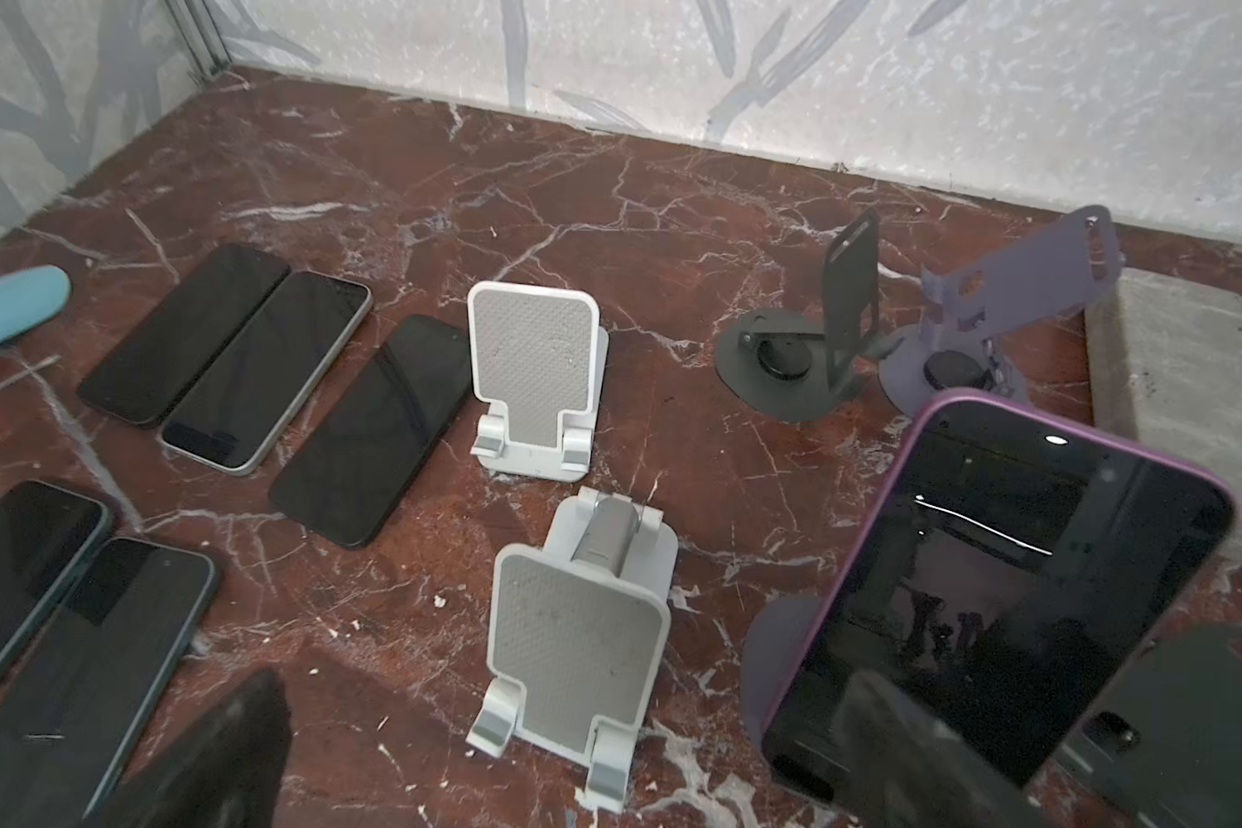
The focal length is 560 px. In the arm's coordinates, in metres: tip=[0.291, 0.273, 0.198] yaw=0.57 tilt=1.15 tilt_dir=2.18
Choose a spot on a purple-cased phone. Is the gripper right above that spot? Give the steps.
Purple-cased phone: pixel (1050, 607)
Spot straight below the gripper: (595, 797)
Error right in the image ≈ 0.130 m
Error up in the image ≈ 0.032 m
Image right, in the arm's axes = (cos(yaw), sin(yaw)) = (cos(0.57), sin(0.57)) = (0.842, 0.540)
Image up, in the arm's axes = (-sin(yaw), cos(yaw)) = (-0.540, 0.842)
Move = error right · image right + error up · image up = 0.130 · (0.842, 0.540) + 0.032 · (-0.540, 0.842) = (0.092, 0.097) m
Target = tip + move = (0.291, 0.273) + (0.092, 0.097) = (0.383, 0.370) m
Length of the move = √(0.092² + 0.097²) = 0.134 m
Lined up (within 0.02 m)? 0.134 ≥ 0.02, so no
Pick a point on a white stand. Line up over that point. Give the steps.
White stand: pixel (580, 617)
Spot straight below the gripper: (595, 797)
Error right in the image ≈ -0.002 m
Error up in the image ≈ 0.044 m
Image right, in the arm's axes = (cos(yaw), sin(yaw)) = (cos(0.57), sin(0.57)) = (0.842, 0.540)
Image up, in the arm's axes = (-sin(yaw), cos(yaw)) = (-0.540, 0.842)
Move = error right · image right + error up · image up = -0.002 · (0.842, 0.540) + 0.044 · (-0.540, 0.842) = (-0.025, 0.036) m
Target = tip + move = (0.291, 0.273) + (-0.025, 0.036) = (0.266, 0.309) m
Length of the move = √((-0.025)² + 0.036²) = 0.044 m
Lined up before the move (within 0.02 m)? 0.044 ≥ 0.02, so no
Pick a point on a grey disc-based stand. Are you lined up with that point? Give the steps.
Grey disc-based stand: pixel (1038, 279)
Spot straight below the gripper: (595, 797)
Error right in the image ≈ 0.229 m
Error up in the image ≈ 0.192 m
Image right, in the arm's axes = (cos(yaw), sin(yaw)) = (cos(0.57), sin(0.57)) = (0.842, 0.540)
Image up, in the arm's axes = (-sin(yaw), cos(yaw)) = (-0.540, 0.842)
Move = error right · image right + error up · image up = 0.229 · (0.842, 0.540) + 0.192 · (-0.540, 0.842) = (0.089, 0.285) m
Target = tip + move = (0.291, 0.273) + (0.089, 0.285) = (0.380, 0.558) m
Length of the move = √(0.089² + 0.285²) = 0.299 m
Lined up (within 0.02 m)? 0.299 ≥ 0.02, so no
